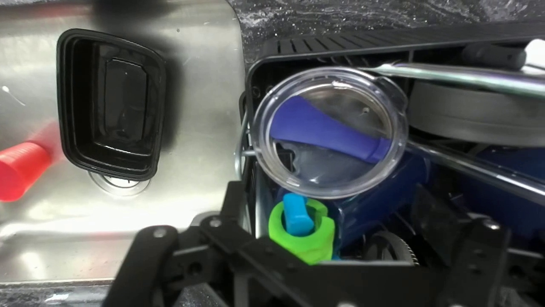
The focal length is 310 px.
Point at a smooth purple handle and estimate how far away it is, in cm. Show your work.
Position in the image: (301, 125)
Endpoints: (275, 114), (390, 143)
Size in pixels = sqrt((390 - 275)**2 + (143 - 114)**2) = 119 px
Real size ~ 7.1 cm
Depth = focal length * real size / size in pixels = 310 * 7.1 / 119 = 18.5 cm
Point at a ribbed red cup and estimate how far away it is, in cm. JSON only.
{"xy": [25, 159], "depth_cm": 51.1}
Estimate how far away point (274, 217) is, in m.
0.174
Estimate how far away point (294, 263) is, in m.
0.087
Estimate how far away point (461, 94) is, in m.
0.141
